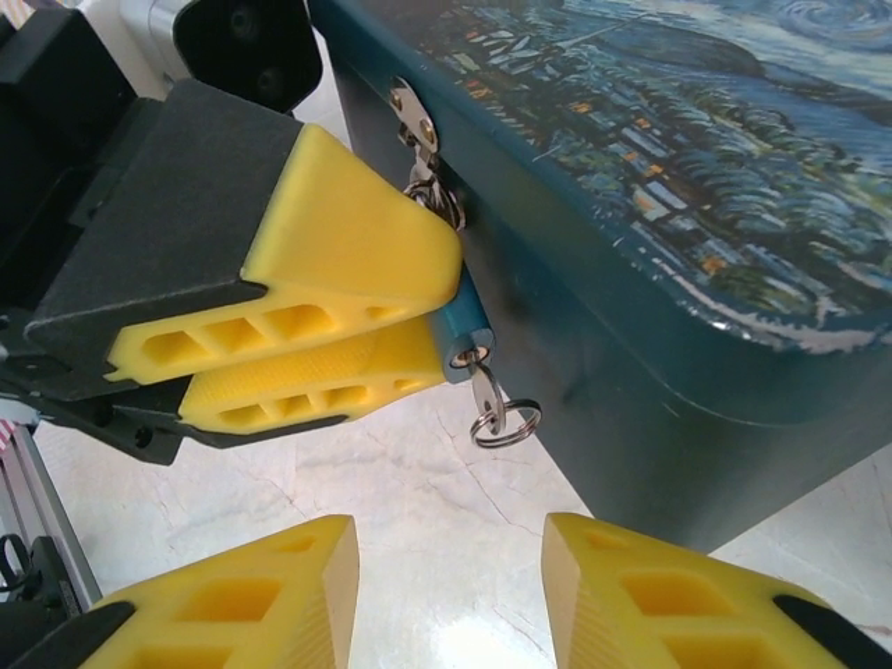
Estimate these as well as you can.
Figure out the distance from the fingertips to the key at [488, 389].
Answer:
Approx. 3.2 cm.
